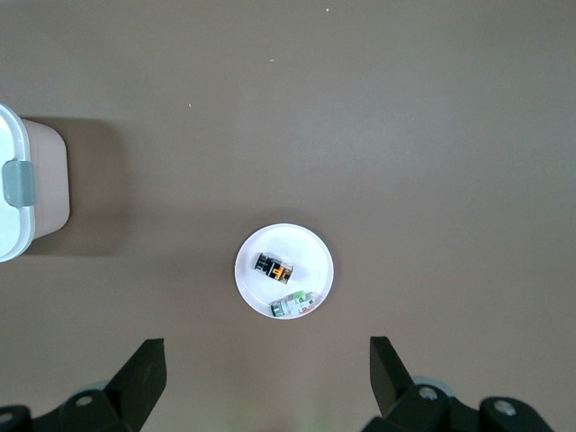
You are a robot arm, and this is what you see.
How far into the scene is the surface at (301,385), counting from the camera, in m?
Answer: Roughly 0.700 metres.
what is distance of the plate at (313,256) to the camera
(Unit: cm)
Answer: Somewhere near 65.8 centimetres.
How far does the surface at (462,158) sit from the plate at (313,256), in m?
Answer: That's roughly 0.327 metres.
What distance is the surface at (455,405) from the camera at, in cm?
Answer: Maybe 10.3 centimetres.
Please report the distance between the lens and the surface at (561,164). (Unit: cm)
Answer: Somewhere near 63.6 centimetres.
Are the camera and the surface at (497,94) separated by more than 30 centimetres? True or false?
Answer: true
